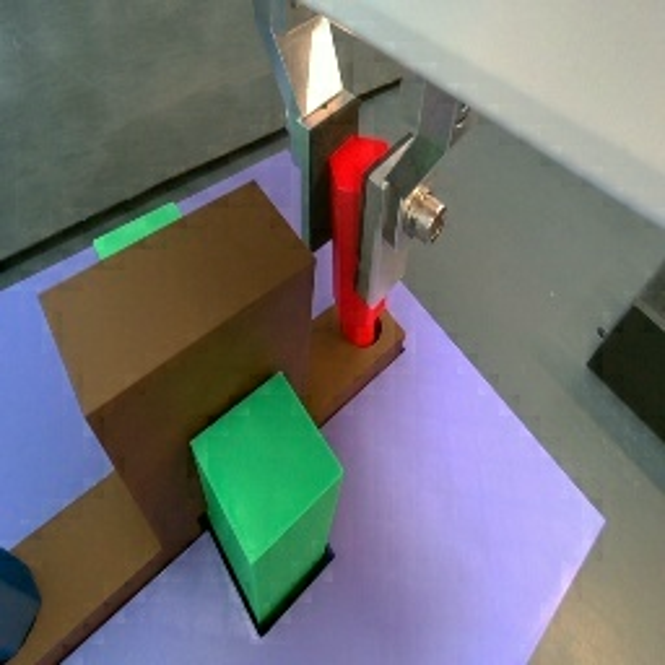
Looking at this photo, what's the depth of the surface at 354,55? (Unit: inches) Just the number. 15
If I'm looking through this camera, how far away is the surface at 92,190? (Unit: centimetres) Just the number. 29
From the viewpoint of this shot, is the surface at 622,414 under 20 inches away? yes
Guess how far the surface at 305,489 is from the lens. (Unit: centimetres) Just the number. 10
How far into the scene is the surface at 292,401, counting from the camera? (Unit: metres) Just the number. 0.12
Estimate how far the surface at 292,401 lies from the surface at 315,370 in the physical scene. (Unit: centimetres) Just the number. 6
